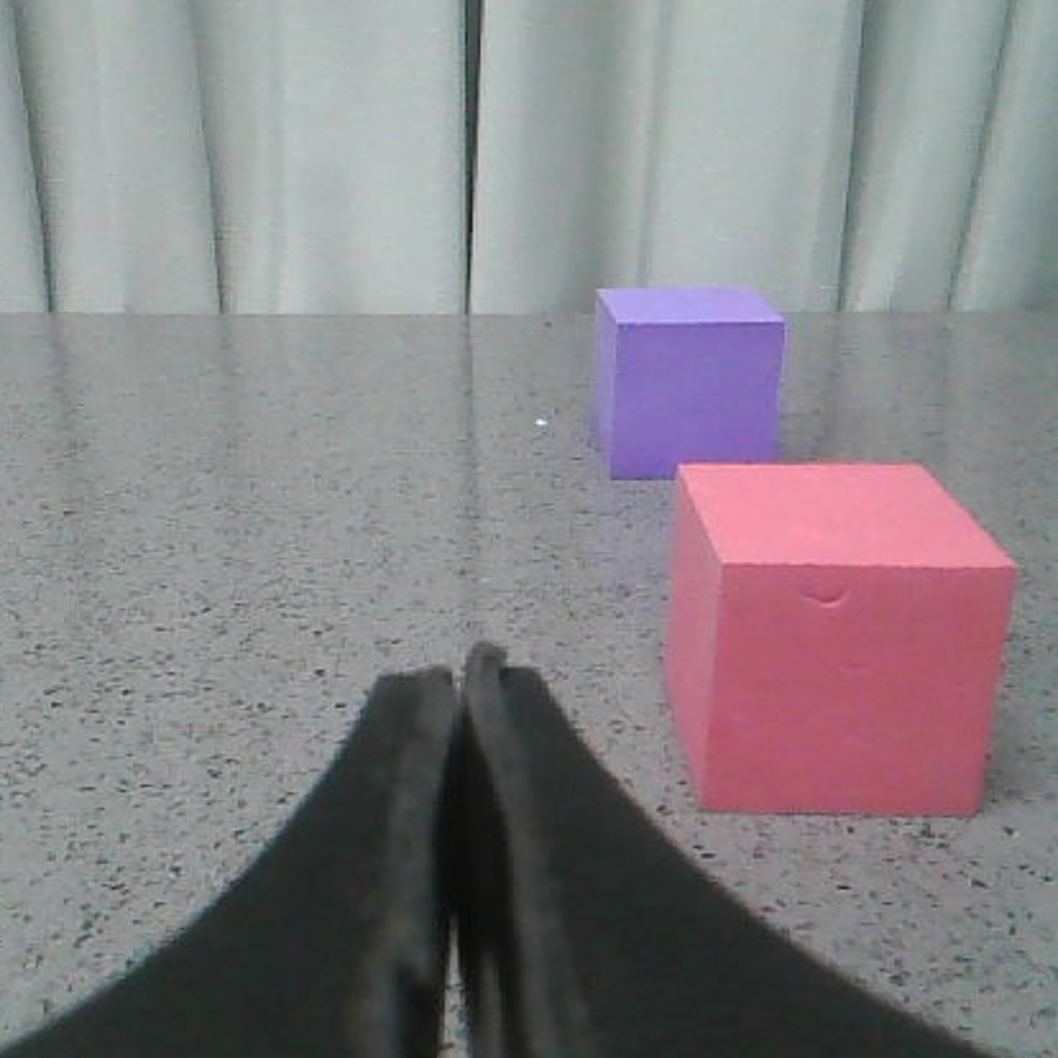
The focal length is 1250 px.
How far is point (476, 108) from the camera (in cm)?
69.7
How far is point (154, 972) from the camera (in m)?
0.069
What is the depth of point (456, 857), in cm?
10.4
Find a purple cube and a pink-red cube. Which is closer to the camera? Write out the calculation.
Purple cube: pixel (688, 359), depth ≈ 44.9 cm
Pink-red cube: pixel (842, 596), depth ≈ 25.2 cm
Depths: 25.2 < 44.9
Answer: pink-red cube
